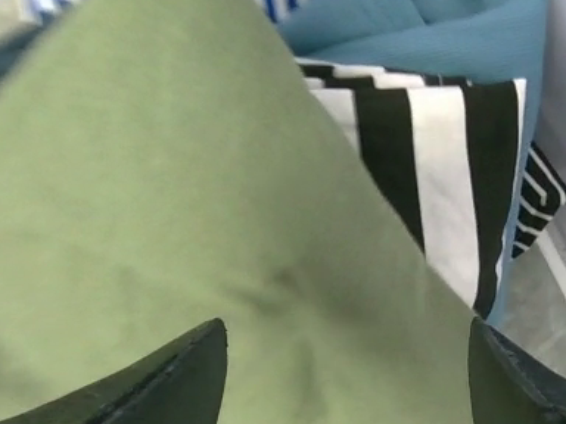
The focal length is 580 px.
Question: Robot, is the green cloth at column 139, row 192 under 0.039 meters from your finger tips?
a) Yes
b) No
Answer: b

